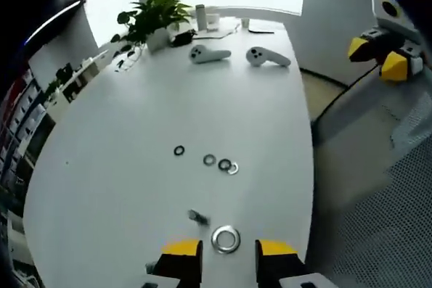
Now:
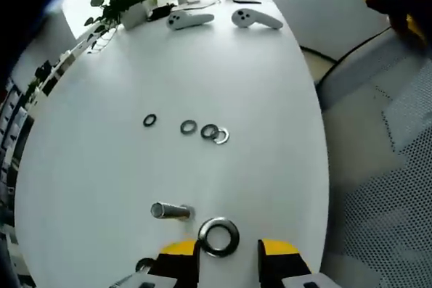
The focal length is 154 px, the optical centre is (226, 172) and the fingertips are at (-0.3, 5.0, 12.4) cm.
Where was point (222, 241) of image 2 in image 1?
[228, 242]
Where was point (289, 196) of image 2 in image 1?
[280, 214]
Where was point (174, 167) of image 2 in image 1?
[197, 189]
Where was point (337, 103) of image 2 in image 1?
[339, 133]
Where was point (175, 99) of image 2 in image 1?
[197, 134]
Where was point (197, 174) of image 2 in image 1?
[214, 195]
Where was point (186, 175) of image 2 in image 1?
[206, 195]
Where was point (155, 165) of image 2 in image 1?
[181, 186]
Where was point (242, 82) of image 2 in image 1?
[251, 122]
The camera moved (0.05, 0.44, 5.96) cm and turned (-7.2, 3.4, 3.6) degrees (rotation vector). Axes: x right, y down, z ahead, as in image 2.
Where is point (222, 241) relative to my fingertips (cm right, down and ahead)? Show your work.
In image 1: (228, 242)
Lens distortion: too large to triangulate
Depth ≈ 12.8 cm
Right of the camera ≈ -0.3 cm
Down from the camera ≈ 6.2 cm
From the fingertips = (right, down, depth) - fingertips = (-0.3, 6.2, 12.8) - (-0.3, 5.0, 12.4) = (0.0, 1.2, 0.4) cm
Between the fingers? maybe
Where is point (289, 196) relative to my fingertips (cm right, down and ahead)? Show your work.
In image 1: (280, 214)
Lens distortion: small
Corrected for the turn = (280, 214) rotated by (7.2, -3.4, -3.6) degrees = (271, 190)
Disparity in x = 271 - 289 = -18 px
Pixels from centre = 271 - 226 = 45 px
Depth = (focal length * move right - pixels from centre * move ahead) / disparity = (154 * 0.05 - 45 * 5.96) / (-18) = (7.7 - 268.2) / (-18) = -260.5 / (-18) = 14.5 cm
Right of the camera ≈ 6.3 cm
Down from the camera ≈ 2.5 cm
From the fingertips = (right, down, depth) - fingertips = (6.3, 2.5, 14.5) - (-0.3, 5.0, 12.4) = (6.6, -2.5, 2.1) cm
Between the fingers? no
